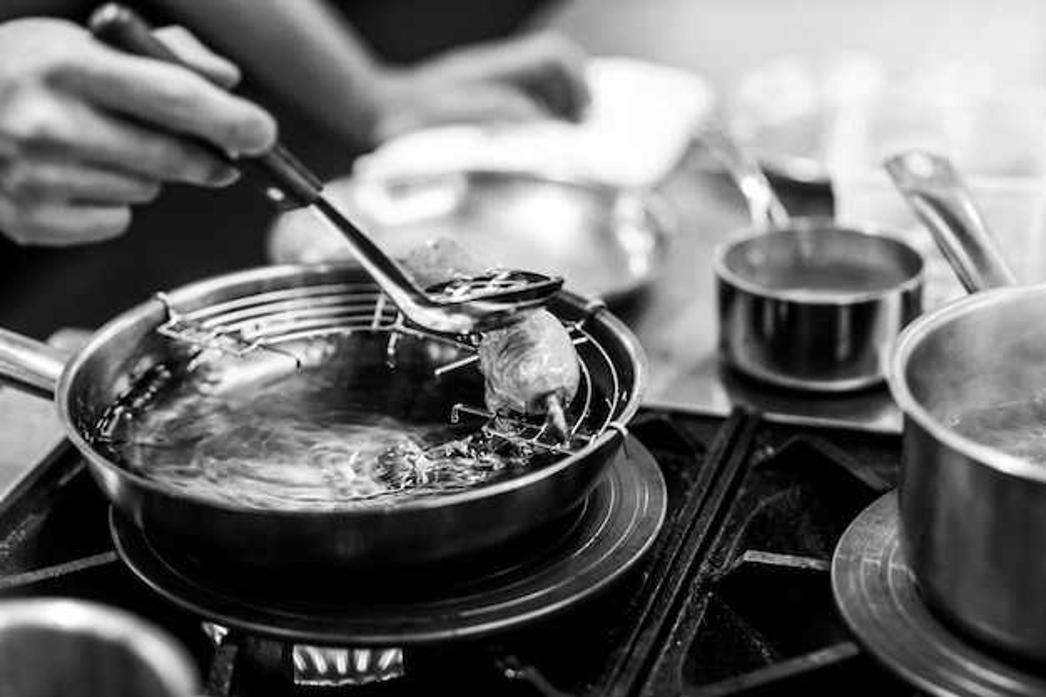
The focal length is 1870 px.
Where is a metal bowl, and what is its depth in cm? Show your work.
Position in the image: (500, 224)
Opposite edges: (283, 214), (670, 238)
Size in pixels = sqrt((670 - 283)^2 + (238 - 214)^2) = 388 px
Real size: about 24.8 cm
Distance from the camera = focal length * real size / size in pixels = 1870 * 24.8 / 388 = 119.5 cm
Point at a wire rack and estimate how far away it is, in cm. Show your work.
Position in the image: (383, 316)
Opposite edges: (159, 296), (624, 396)
Size in pixels = sqrt((624 - 159)^2 + (396 - 296)^2) = 476 px
Real size: about 23.8 cm
Distance from the camera = focal length * real size / size in pixels = 1870 * 23.8 / 476 = 93.5 cm
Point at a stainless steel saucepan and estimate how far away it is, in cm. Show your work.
Position in the image: (807, 289)
Opposite edges: (697, 136), (881, 380)
Size in pixels = sqrt((881 - 697)^2 + (380 - 136)^2) = 306 px
Real size: about 16.1 cm
Distance from the camera = focal length * real size / size in pixels = 1870 * 16.1 / 306 = 98.4 cm
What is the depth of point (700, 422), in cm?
94.9
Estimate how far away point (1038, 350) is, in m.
0.81
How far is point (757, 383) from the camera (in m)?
0.99
